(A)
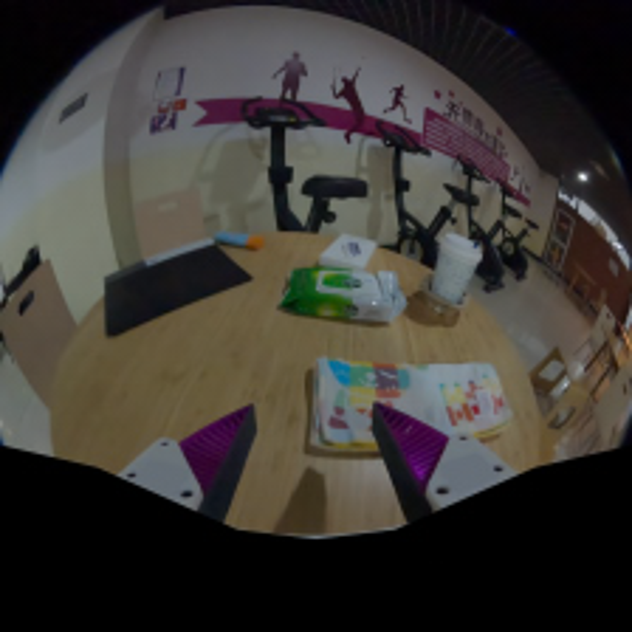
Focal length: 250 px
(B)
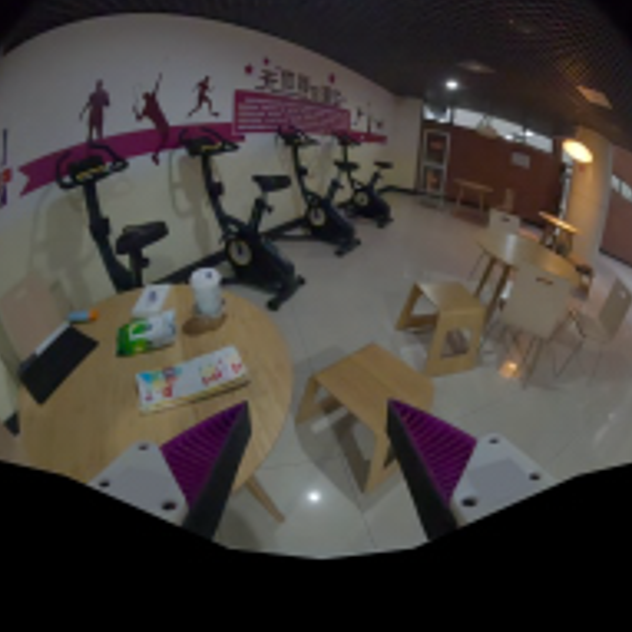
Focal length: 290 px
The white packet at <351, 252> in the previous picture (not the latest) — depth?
590mm
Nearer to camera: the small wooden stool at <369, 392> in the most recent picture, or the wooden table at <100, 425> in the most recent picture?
the wooden table
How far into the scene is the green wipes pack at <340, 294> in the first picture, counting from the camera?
411mm
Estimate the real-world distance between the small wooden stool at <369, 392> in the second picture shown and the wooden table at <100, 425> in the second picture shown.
926mm
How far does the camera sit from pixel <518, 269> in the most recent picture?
1479mm
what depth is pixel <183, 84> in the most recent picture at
1711mm
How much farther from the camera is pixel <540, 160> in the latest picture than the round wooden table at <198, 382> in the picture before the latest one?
4584mm
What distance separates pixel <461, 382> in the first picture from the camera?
303mm
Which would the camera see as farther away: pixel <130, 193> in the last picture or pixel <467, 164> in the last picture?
pixel <467, 164> in the last picture
